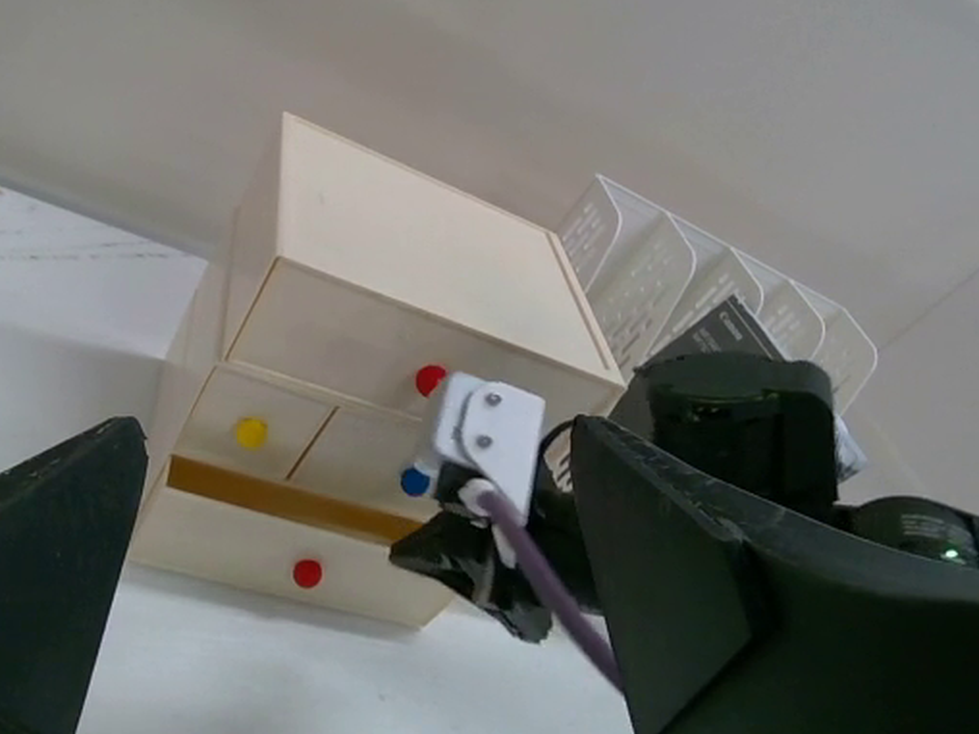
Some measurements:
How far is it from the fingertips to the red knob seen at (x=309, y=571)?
36.7 cm
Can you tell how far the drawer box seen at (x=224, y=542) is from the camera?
47.5 cm
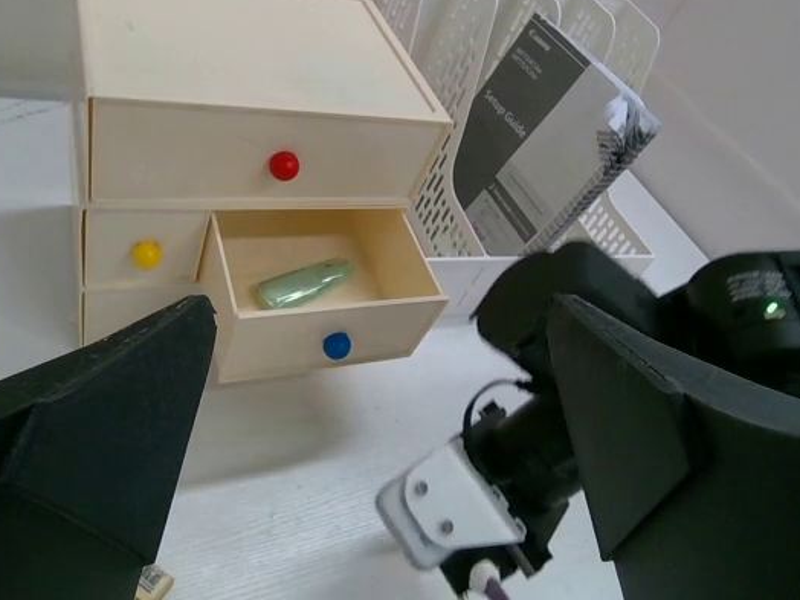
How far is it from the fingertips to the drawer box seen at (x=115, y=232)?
28.6 cm
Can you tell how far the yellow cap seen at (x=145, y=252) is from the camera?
39.0 cm
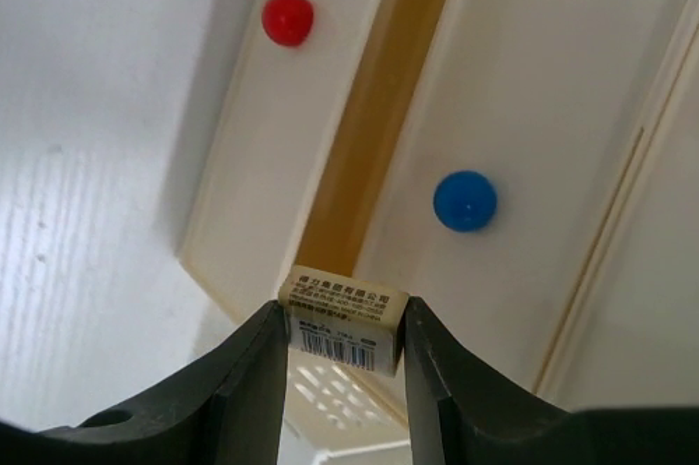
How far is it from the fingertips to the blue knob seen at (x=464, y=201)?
4.9 cm
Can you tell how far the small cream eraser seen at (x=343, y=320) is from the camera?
13.2 cm
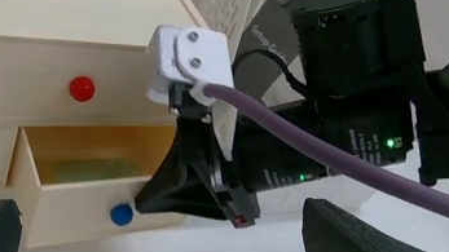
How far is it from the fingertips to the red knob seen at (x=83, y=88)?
24.5 cm
